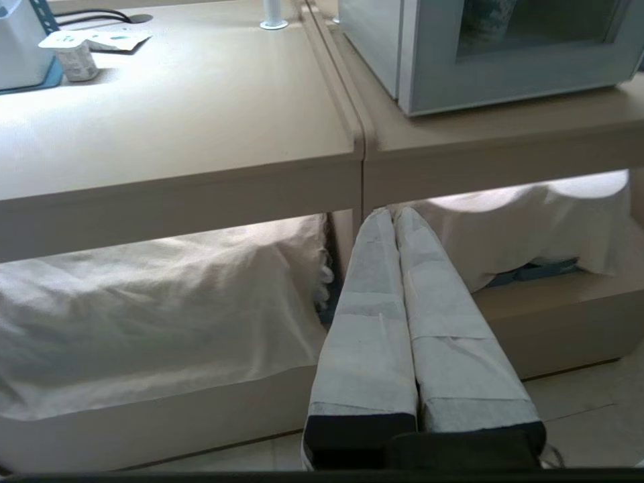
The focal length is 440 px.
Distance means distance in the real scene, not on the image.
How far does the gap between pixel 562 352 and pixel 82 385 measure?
3.918 feet

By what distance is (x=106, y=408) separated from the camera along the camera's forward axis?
3.014 ft

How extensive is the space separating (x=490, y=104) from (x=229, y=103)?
400mm

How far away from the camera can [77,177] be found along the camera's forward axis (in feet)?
1.892

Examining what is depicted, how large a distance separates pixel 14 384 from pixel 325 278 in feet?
2.118

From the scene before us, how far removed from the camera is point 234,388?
0.960 meters

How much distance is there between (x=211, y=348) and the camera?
93.2cm

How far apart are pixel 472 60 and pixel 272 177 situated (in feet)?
1.023

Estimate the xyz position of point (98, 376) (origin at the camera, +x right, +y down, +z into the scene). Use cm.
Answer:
(-45.2, 27.4, 92.6)

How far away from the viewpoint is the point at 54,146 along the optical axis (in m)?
0.631

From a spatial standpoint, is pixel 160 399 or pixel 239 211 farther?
pixel 160 399

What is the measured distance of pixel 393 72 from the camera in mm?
631

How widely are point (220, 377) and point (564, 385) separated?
1020 millimetres

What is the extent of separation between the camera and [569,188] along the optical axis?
35.06 inches

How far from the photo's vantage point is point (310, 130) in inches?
24.65

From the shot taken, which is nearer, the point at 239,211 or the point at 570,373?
the point at 239,211

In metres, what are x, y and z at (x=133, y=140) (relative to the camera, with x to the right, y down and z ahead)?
(-0.259, -0.140, 0.632)

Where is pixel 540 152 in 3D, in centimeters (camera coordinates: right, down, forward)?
(32.6, -13.3, 63.0)

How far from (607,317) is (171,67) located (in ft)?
3.810

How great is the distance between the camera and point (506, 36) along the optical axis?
686 millimetres

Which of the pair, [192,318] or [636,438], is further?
[636,438]

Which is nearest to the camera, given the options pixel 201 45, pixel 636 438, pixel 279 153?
pixel 279 153

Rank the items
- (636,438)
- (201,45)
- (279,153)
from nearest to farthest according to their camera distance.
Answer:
(279,153) → (201,45) → (636,438)
